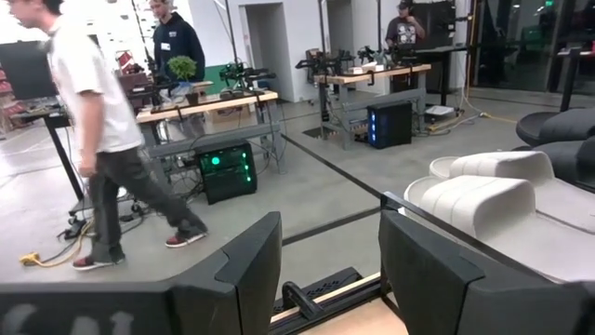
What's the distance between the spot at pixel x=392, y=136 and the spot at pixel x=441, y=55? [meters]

1.70 meters

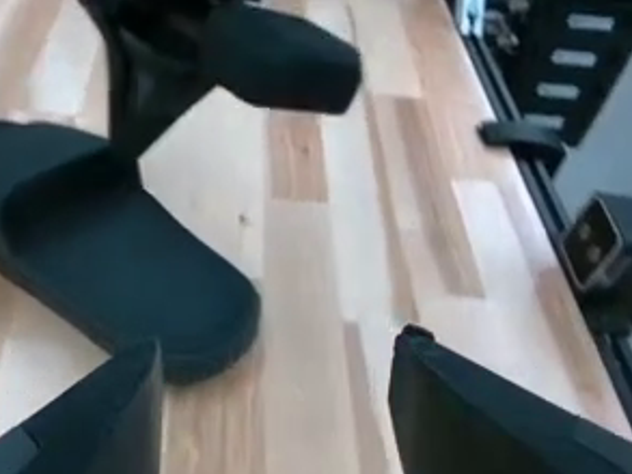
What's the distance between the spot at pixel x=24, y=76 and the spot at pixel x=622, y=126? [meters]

2.29 meters

